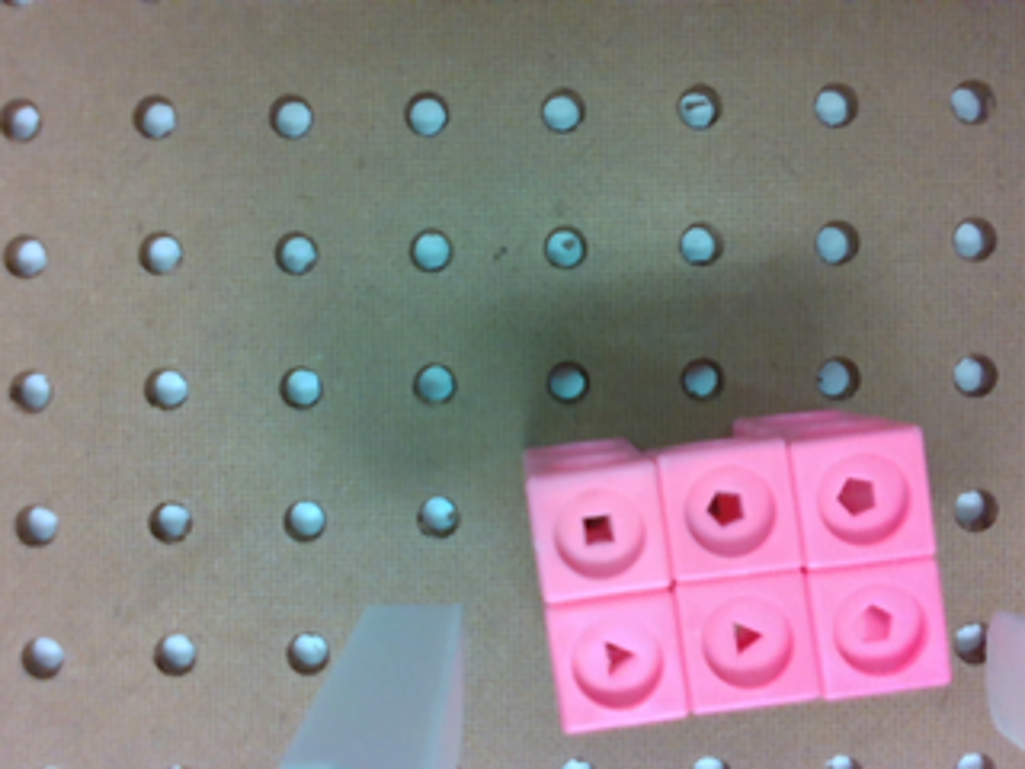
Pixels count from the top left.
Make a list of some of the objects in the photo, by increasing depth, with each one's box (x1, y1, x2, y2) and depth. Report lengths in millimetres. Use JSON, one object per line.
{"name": "pink plastic cube", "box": [525, 442, 669, 602], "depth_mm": 147}
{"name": "pink plastic cube", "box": [673, 570, 820, 715], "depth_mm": 149}
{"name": "pink plastic cube", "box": [788, 417, 935, 570], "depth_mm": 149}
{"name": "pink plastic cube", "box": [545, 590, 689, 734], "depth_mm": 150}
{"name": "pink plastic cube", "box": [807, 558, 951, 699], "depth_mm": 150}
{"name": "pink plastic cube", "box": [657, 439, 801, 580], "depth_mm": 153}

